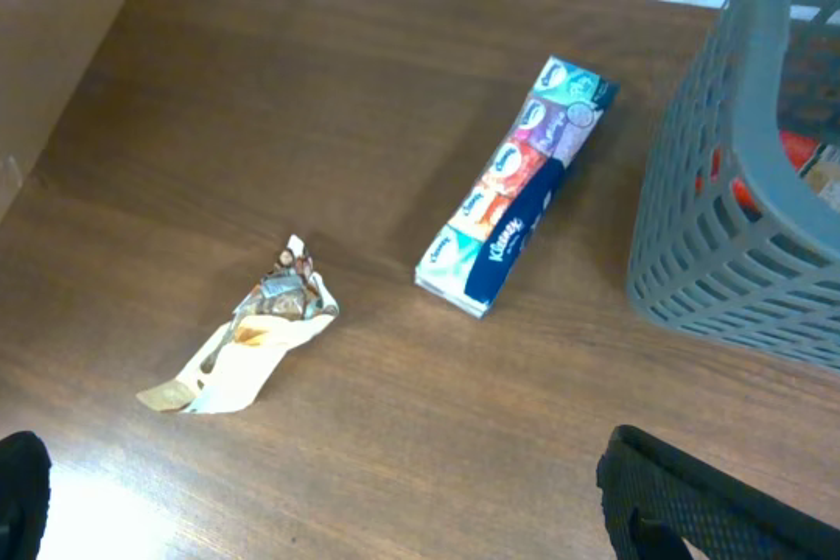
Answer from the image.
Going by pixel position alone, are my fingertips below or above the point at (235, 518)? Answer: above
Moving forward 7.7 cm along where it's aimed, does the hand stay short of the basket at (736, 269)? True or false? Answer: true
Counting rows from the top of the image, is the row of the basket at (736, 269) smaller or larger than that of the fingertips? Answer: smaller
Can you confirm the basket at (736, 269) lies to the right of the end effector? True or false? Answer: true
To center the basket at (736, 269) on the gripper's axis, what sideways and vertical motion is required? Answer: right 22.0 cm / down 4.6 cm
